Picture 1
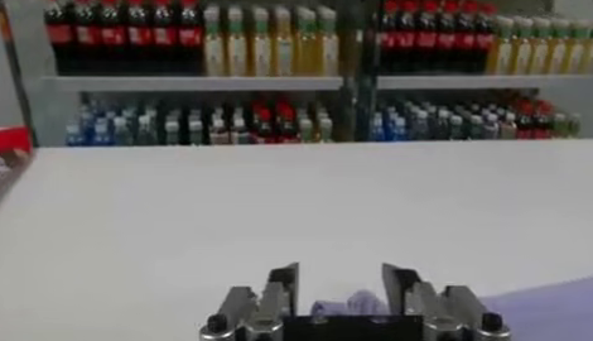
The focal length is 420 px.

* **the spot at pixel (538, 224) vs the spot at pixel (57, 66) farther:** The spot at pixel (57, 66)
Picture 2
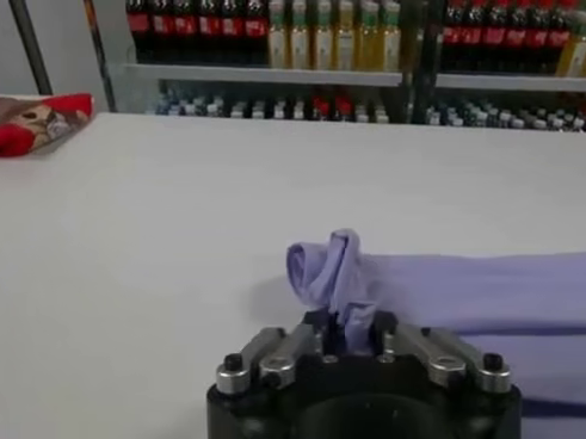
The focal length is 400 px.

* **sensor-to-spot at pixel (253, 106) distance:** 4.7 feet
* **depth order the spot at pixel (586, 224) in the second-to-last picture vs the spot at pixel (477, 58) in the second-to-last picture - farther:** The spot at pixel (477, 58) in the second-to-last picture
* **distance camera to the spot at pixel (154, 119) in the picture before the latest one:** 4.5 feet
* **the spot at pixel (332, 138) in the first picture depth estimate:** 4.8 feet
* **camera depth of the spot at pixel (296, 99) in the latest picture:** 4.7 feet
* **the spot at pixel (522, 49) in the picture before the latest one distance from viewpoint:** 4.6 feet
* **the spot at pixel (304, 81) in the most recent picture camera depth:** 4.2 feet
